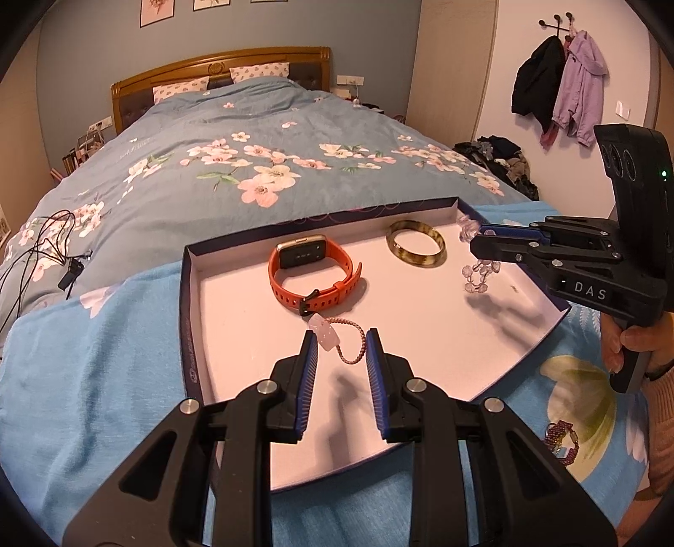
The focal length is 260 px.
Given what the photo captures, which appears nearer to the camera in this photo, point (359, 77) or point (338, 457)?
point (338, 457)

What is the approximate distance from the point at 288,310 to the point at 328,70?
2.19m

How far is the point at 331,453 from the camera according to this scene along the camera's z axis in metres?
0.12

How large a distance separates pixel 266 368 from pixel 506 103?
6.546 ft

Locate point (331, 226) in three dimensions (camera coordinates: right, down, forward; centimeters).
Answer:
(-0.8, -4.1, 23.6)

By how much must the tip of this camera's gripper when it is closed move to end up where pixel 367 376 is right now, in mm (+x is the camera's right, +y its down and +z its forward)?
(17, 33, 26)

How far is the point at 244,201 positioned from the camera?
39.1 cm

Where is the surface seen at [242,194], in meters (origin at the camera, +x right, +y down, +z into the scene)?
(-0.164, -0.129, 0.398)

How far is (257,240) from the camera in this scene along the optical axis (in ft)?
0.70

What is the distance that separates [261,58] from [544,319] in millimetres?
2162

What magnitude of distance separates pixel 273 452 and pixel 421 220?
0.26 metres

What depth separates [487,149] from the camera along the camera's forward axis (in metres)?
1.31

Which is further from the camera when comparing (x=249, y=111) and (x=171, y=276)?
(x=249, y=111)

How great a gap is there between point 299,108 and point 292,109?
3.6 centimetres

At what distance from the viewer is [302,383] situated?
0.274 ft

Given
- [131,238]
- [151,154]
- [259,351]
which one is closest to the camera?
[259,351]

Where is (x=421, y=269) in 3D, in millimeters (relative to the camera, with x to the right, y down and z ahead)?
(75, -1, 230)

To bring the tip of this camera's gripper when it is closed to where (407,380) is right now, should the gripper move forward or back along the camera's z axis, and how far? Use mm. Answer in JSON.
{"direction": "back", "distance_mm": 47}

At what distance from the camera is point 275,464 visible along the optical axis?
11.1 centimetres

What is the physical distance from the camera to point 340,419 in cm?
13.5

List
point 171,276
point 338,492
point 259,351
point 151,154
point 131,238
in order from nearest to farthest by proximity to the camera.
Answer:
point 338,492 → point 259,351 → point 171,276 → point 131,238 → point 151,154

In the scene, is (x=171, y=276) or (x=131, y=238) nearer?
(x=171, y=276)

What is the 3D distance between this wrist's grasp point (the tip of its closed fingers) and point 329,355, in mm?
41

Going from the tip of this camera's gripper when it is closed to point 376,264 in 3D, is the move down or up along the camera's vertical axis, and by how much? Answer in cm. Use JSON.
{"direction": "up", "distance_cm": 4.1}

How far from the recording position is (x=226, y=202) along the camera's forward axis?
0.38 metres

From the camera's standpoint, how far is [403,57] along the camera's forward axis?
175.9 cm

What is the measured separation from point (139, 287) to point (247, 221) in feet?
0.70
